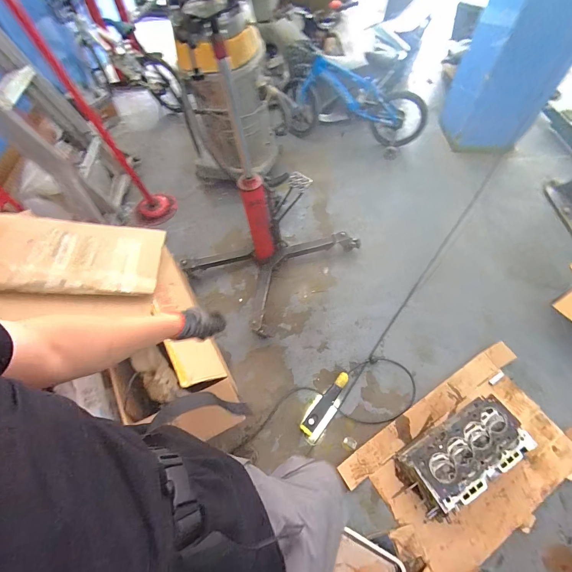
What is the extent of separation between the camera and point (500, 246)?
1.91 metres

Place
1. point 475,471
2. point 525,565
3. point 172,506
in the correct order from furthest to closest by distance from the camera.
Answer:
1. point 525,565
2. point 475,471
3. point 172,506

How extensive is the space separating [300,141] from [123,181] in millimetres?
1326

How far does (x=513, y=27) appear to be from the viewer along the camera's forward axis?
1755 millimetres

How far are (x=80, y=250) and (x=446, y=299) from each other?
180.2cm

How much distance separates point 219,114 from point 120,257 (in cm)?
107.6

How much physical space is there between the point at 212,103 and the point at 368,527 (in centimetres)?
219.4

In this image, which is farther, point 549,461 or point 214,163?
point 214,163

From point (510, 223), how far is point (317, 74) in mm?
1668

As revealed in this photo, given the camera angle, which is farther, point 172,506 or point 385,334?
point 385,334

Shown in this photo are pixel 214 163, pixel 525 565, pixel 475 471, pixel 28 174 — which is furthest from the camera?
pixel 214 163

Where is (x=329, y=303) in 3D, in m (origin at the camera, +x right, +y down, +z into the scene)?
(0.241, 0.097, 1.695)

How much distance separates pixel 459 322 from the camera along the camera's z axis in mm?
1627

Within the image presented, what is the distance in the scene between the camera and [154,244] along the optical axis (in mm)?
1393

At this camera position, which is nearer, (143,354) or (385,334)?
(143,354)

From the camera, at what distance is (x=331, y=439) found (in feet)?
4.35

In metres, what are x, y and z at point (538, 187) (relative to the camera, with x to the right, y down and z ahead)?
(1.709, -0.668, 2.053)

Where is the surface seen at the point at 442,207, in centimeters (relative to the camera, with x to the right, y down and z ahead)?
(101.7, -51.1, 196.6)

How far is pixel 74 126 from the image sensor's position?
6.084ft

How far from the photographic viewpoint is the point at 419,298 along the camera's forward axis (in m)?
1.68

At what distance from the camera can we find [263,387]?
4.787 feet

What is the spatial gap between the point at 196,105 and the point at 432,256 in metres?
1.65

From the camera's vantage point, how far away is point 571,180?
2.00 meters
